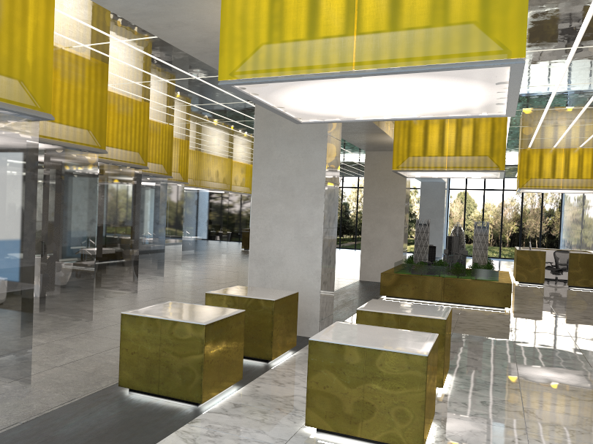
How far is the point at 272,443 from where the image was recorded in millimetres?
7306

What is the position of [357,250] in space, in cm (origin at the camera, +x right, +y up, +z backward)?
(451, -226, -5188)

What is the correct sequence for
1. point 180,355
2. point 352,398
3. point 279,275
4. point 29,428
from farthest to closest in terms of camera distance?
point 279,275 > point 180,355 > point 352,398 > point 29,428

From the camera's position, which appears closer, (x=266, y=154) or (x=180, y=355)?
(x=180, y=355)

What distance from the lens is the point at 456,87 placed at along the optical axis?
7914 millimetres

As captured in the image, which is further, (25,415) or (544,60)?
(544,60)

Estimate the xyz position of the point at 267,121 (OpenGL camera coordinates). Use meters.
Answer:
(-0.65, 2.24, -14.26)

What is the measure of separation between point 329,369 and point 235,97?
1175 centimetres

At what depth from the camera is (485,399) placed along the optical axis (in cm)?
1035

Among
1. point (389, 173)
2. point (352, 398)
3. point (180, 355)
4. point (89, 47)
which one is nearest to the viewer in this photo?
point (352, 398)

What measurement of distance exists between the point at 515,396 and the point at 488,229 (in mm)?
13446

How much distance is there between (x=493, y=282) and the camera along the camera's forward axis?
2106 centimetres

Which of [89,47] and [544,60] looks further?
[544,60]

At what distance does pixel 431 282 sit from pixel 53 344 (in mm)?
13538

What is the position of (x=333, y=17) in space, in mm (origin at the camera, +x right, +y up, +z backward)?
(378, 2203, -7082)

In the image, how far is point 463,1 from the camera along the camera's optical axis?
676 centimetres

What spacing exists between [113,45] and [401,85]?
673cm

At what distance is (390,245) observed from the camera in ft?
89.8

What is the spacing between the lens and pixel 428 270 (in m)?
21.9

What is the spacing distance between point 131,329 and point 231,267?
2147 cm

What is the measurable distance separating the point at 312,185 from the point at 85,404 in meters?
7.59

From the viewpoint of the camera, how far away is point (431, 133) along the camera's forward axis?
2118cm

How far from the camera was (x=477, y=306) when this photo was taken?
2152 centimetres
